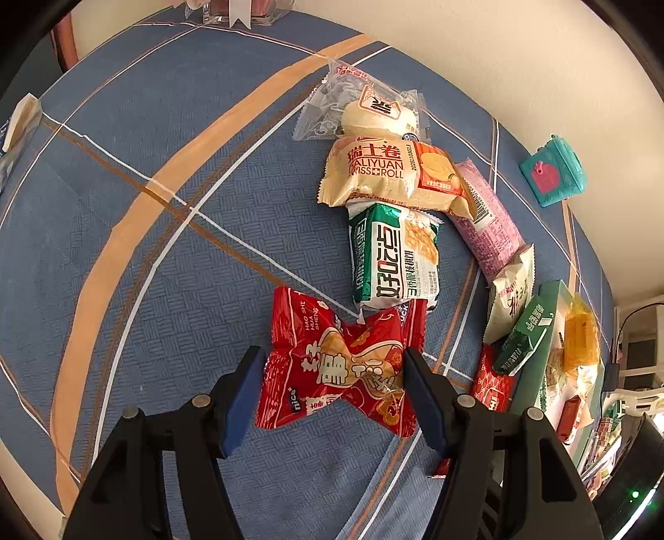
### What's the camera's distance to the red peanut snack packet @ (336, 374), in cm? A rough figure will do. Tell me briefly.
The range from the camera to the red peanut snack packet @ (336, 374) is 11 cm.

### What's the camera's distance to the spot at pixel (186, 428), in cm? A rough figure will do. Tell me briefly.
The range from the camera to the spot at pixel (186, 428) is 6 cm.

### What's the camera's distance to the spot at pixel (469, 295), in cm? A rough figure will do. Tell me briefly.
The range from the camera to the spot at pixel (469, 295) is 18 cm.

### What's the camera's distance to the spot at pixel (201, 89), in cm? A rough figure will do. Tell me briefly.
The range from the camera to the spot at pixel (201, 89) is 15 cm.

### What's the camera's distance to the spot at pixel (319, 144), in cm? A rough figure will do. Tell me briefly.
The range from the camera to the spot at pixel (319, 144) is 17 cm.

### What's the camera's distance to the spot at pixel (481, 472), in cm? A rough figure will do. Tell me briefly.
The range from the camera to the spot at pixel (481, 472) is 4 cm.

